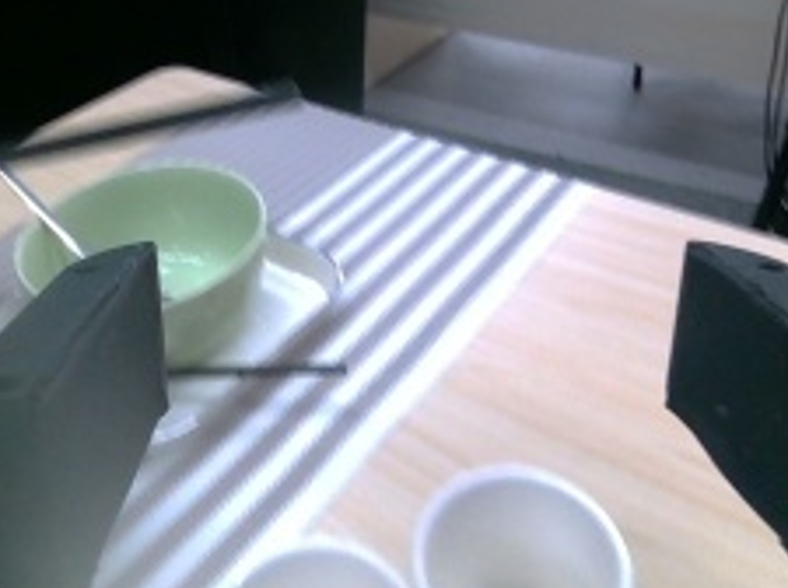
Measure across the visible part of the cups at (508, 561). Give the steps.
Actual size ≈ 6.2 cm
Edges: (411, 561), (628, 561)
Apparent size = 628 - 411 = 217 px
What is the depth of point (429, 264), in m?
0.439
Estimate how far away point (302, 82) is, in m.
1.552
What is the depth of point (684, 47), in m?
1.465
